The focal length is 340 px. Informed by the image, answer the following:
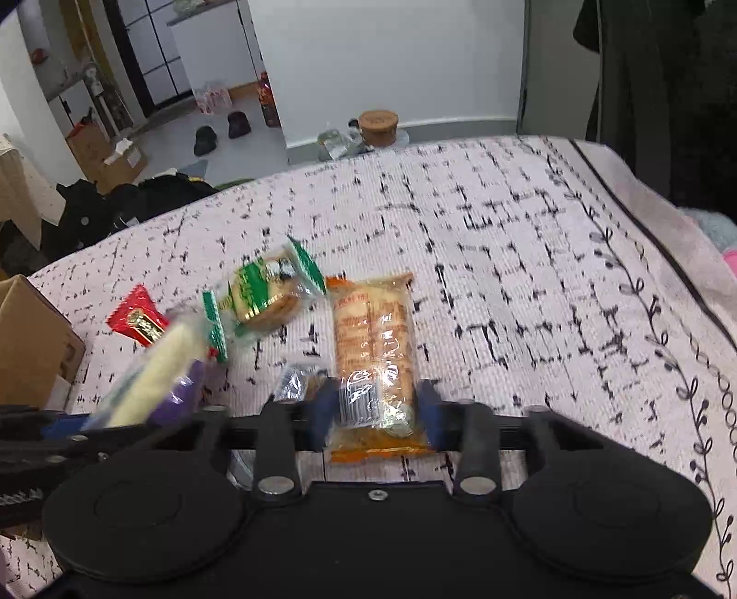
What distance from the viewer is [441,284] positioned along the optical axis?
0.638 ft

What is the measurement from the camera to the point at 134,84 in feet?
6.392

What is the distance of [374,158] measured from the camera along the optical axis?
29.8 centimetres

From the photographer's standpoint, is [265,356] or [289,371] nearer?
[289,371]

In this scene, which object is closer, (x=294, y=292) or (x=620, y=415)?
(x=620, y=415)

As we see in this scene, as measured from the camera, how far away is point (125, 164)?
135.5 cm

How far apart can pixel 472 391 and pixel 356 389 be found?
5.5 cm

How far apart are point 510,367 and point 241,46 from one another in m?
2.480

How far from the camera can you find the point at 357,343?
0.166 metres

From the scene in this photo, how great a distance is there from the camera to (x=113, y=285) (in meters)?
0.272

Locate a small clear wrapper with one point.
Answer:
[295, 383]

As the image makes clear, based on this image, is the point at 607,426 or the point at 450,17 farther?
the point at 450,17

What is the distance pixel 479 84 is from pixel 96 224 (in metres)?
1.587

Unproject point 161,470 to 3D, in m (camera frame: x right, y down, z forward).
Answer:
(-0.043, 0.033, 0.052)

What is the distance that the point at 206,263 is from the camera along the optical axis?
0.259 metres

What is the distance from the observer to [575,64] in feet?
2.335

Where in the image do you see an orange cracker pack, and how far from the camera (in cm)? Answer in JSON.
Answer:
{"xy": [373, 360], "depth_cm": 16.0}

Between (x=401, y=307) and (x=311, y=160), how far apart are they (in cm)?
120.9

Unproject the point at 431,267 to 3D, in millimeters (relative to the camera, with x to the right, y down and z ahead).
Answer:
(32, -21, 203)
